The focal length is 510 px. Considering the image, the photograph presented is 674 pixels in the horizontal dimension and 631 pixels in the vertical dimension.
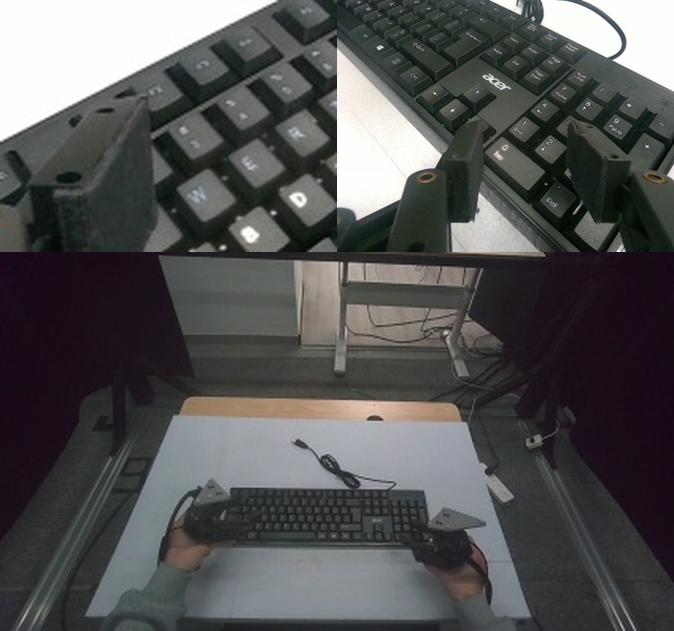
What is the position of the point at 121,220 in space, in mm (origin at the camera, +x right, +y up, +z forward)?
(-8, -17, 91)

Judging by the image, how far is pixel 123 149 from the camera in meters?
0.10

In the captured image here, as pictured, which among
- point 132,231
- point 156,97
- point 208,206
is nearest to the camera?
point 132,231

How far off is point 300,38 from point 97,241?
0.431ft

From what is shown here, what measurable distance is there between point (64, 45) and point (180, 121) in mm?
73

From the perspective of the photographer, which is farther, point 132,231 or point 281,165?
point 281,165

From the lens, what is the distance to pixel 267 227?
0.14 metres

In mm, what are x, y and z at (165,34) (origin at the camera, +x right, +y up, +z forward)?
(0, 37, 216)

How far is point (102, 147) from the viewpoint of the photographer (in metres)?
0.09

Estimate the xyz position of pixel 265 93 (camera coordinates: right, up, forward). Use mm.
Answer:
(33, 11, 172)

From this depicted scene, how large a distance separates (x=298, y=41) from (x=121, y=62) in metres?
0.07

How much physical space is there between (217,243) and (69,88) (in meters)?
0.09

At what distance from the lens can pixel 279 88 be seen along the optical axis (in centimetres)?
17.0

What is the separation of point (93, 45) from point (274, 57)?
7.4 cm

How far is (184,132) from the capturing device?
6.35 inches

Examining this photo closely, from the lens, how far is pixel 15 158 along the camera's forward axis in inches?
6.43

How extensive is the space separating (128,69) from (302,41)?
0.07m

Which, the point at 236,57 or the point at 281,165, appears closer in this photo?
the point at 281,165

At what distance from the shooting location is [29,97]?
19.9 centimetres

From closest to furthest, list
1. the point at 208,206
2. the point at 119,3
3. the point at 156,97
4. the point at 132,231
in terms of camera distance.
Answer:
the point at 132,231, the point at 208,206, the point at 156,97, the point at 119,3

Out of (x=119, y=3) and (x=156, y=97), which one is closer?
(x=156, y=97)

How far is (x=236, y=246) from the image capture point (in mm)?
140

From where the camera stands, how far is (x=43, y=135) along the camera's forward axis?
169mm
